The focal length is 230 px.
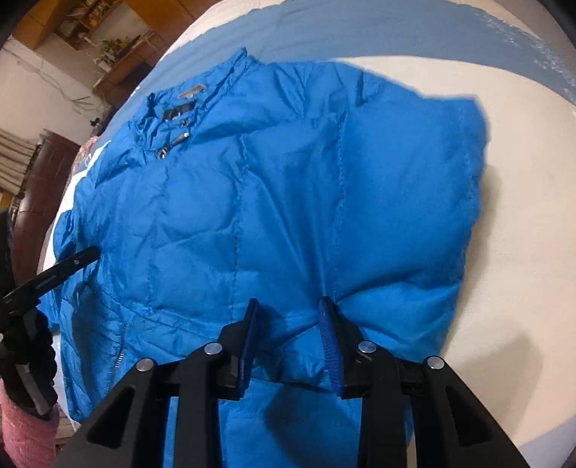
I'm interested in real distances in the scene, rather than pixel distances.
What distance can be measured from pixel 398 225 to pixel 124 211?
216 mm

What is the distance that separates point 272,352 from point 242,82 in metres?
0.219

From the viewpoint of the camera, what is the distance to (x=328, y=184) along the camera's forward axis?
114mm

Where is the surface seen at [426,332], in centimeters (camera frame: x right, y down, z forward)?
(6.0, 4.2, 8.0)

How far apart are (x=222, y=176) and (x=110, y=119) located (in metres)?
2.695

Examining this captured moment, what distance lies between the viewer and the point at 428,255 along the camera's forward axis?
0.080 meters

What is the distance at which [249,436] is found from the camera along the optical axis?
0.298 feet

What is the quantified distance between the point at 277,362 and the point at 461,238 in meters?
0.108

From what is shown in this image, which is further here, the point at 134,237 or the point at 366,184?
the point at 134,237

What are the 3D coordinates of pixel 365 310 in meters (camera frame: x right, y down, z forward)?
(0.034, 0.033, 0.094)

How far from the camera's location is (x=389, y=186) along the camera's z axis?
0.092 metres

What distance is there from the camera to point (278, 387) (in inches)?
4.15

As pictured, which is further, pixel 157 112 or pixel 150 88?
pixel 150 88

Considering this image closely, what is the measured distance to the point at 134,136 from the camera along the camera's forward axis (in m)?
0.231

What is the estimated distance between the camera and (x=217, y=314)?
123mm

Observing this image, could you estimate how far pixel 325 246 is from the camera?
11.2 cm

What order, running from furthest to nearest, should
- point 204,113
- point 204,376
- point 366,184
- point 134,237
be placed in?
point 204,113, point 134,237, point 366,184, point 204,376

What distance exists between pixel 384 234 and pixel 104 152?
398mm

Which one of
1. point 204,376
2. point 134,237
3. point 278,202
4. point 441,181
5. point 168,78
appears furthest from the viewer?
point 168,78

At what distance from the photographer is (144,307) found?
0.457 feet

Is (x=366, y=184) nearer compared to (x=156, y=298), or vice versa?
(x=366, y=184)

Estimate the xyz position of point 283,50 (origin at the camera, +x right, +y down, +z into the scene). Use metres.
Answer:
(-0.005, -0.216, 0.209)

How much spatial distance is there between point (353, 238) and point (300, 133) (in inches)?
2.73
